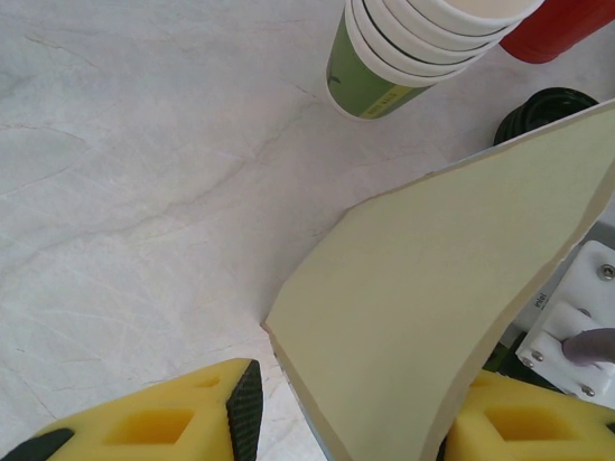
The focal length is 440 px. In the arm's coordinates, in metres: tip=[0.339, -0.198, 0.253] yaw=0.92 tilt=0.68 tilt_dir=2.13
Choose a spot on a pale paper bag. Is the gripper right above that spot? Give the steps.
Pale paper bag: pixel (383, 326)
Going straight down, the gripper lands at: (245, 321)
Offset right in the picture ≈ 0.016 m
Offset up in the picture ≈ 0.011 m
Picture right, in the arm's axes = (cos(yaw), sin(yaw)) = (cos(0.92), sin(0.92)) = (0.606, 0.796)
Picture up, in the arm's axes = (-sin(yaw), cos(yaw)) = (-0.796, 0.606)
Move = offset right * picture right + offset up * picture up = 0.016 * (0.606, 0.796) + 0.011 * (-0.796, 0.606) = (0.001, 0.019) m
Target = tip + move = (0.339, -0.198) + (0.001, 0.019) = (0.340, -0.179) m
Length of the move = sqrt(0.001^2 + 0.019^2) = 0.019 m
Lined up (within 0.02 m)? 0.019 < 0.02, so yes
